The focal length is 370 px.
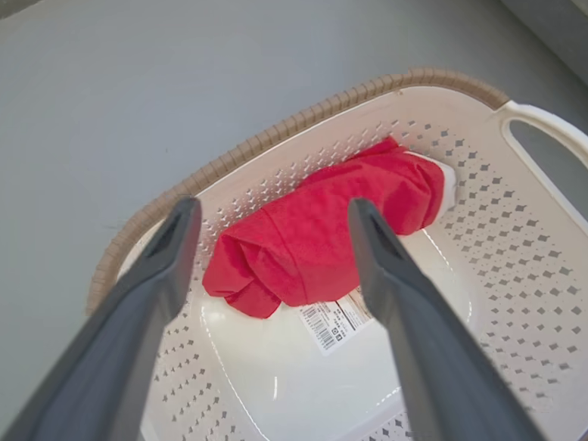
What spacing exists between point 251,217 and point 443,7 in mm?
384

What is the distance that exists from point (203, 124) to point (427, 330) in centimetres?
34.7

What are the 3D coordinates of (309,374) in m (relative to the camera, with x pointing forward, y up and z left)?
(0.326, -0.131, -0.013)

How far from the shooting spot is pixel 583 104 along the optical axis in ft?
1.414

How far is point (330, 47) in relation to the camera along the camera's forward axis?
0.414 meters

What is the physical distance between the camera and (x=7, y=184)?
13.27 inches

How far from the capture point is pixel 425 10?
441 millimetres

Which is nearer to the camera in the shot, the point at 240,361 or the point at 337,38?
the point at 240,361

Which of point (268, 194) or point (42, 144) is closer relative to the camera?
point (268, 194)

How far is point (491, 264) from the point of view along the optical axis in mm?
322

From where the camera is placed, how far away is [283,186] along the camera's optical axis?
27.2 cm

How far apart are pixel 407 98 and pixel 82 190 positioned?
307mm

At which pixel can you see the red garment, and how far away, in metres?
[324, 231], 0.277 metres

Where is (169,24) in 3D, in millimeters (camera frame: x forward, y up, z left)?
(397, 229, 144)

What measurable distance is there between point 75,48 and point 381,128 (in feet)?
1.155

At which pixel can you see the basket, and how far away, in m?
(535, 269), 0.285 m

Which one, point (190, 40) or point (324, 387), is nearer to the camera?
point (324, 387)

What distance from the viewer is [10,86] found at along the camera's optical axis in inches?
14.10

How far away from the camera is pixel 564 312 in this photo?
0.266m
